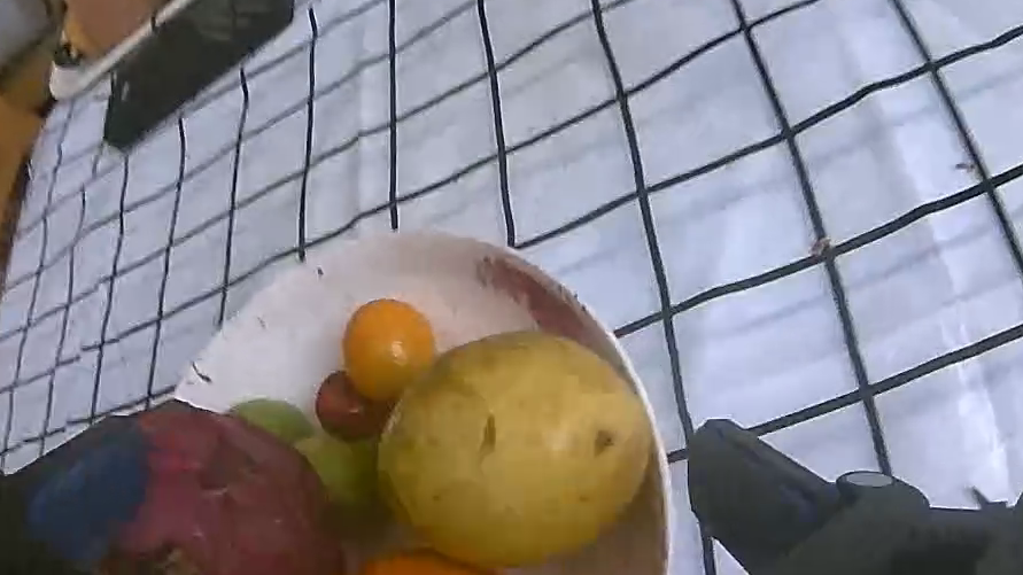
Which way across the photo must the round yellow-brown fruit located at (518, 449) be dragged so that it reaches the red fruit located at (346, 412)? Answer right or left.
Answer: left
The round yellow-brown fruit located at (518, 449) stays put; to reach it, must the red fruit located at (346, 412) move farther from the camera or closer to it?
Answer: closer
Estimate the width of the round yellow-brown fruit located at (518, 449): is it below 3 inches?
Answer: yes
